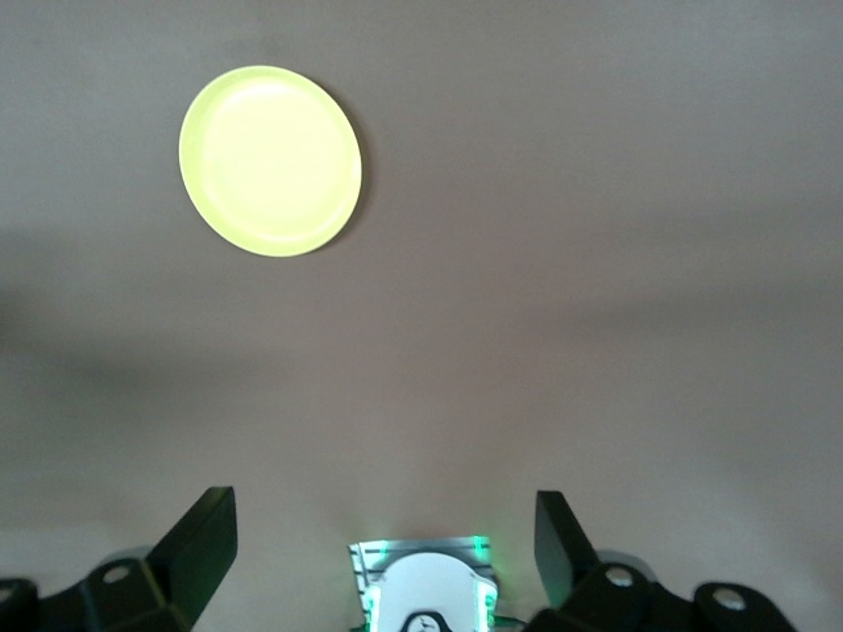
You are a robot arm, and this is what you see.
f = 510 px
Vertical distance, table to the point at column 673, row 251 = 0.0 centimetres.
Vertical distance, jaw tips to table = 41.2 centimetres.
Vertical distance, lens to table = 54.3 centimetres.
